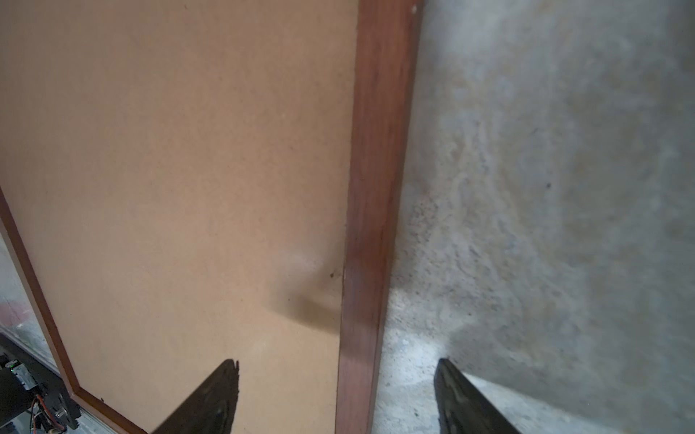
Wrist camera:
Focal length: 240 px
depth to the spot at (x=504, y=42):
6.6cm.
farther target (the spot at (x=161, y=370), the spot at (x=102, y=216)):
The spot at (x=161, y=370).
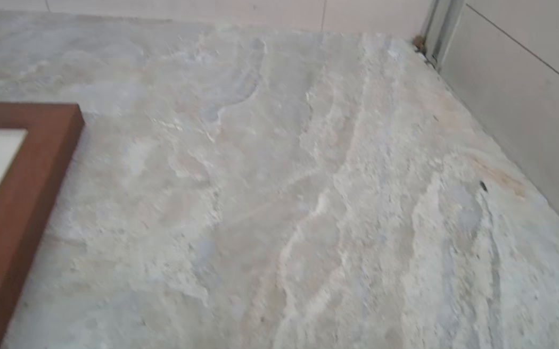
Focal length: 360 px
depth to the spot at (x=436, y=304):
18.3cm.
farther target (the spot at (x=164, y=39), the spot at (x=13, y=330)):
The spot at (x=164, y=39).
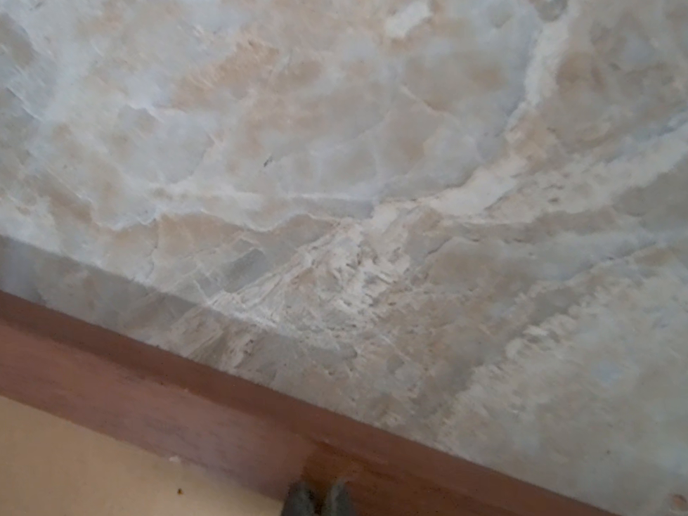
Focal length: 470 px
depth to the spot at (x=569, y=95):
10.5cm.
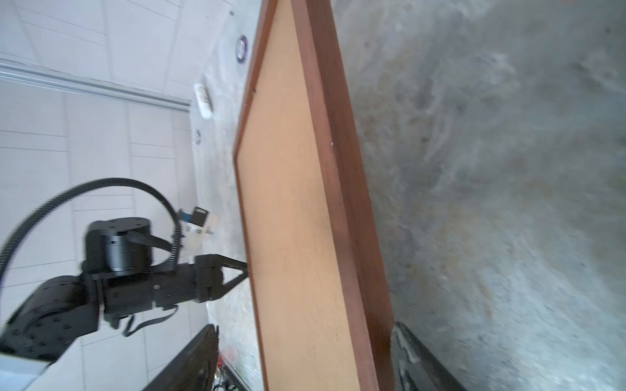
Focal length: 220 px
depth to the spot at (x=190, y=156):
80.6cm.
